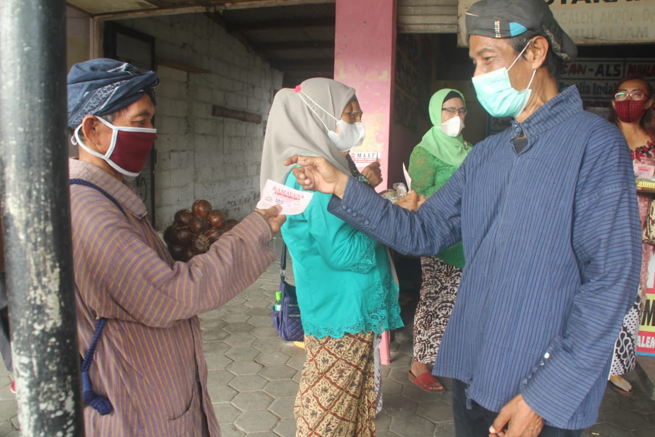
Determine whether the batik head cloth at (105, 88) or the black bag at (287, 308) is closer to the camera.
The batik head cloth
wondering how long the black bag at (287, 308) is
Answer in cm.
34.9 cm
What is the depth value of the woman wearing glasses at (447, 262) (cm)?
303.4 cm
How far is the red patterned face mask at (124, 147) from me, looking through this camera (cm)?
157.4 cm
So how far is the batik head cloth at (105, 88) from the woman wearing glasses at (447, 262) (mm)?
1918 mm
